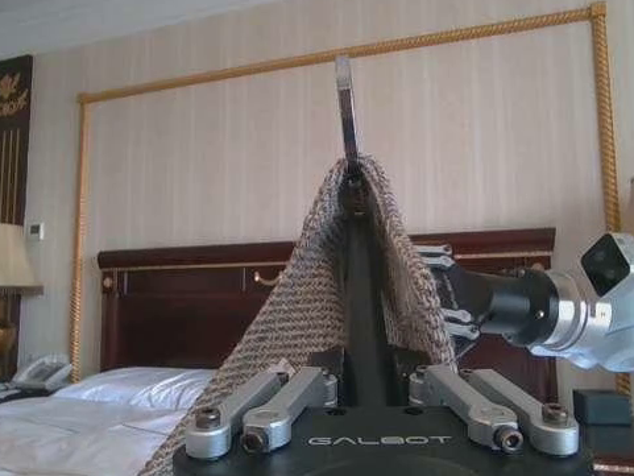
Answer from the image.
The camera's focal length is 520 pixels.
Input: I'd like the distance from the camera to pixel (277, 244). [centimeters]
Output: 212 cm
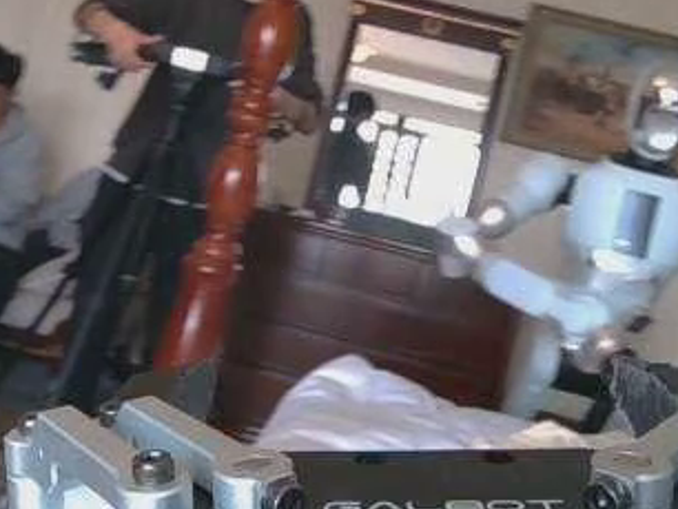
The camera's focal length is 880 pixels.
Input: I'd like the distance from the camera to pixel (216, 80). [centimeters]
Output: 217 cm
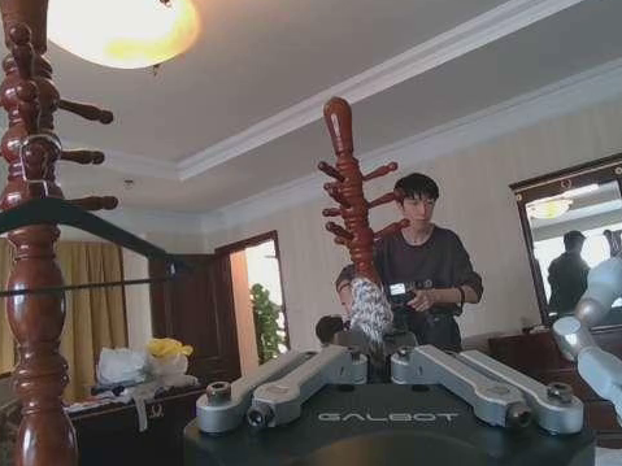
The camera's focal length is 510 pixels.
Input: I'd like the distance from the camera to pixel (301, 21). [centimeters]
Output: 261 cm
